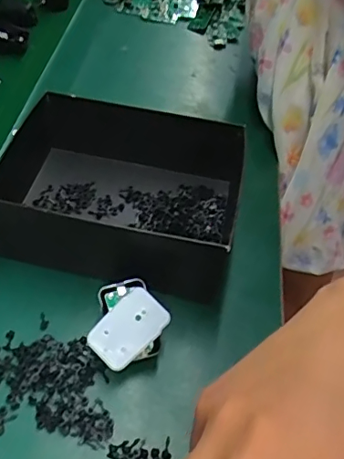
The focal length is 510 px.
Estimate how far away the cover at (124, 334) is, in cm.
44.5
